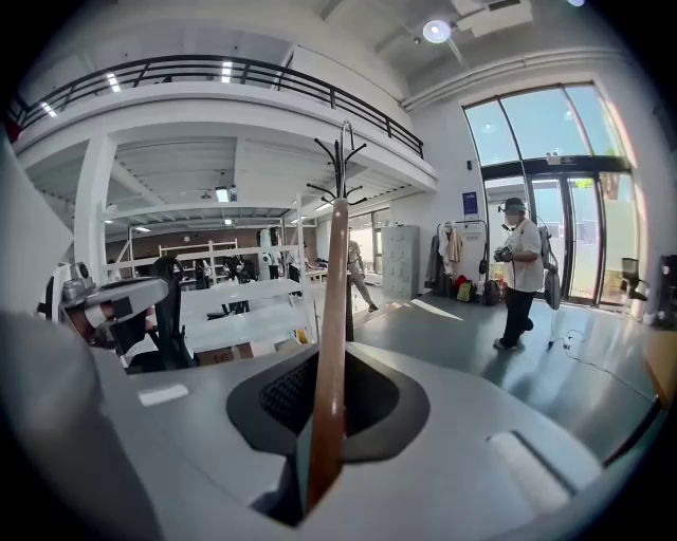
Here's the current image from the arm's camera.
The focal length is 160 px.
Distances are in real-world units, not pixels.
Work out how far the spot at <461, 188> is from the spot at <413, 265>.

80.0 in

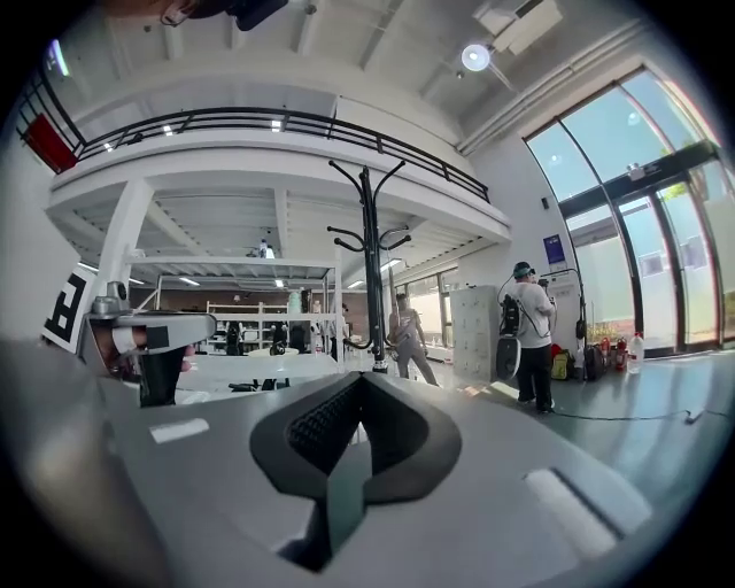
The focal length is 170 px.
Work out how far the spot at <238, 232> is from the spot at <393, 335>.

122.3 in

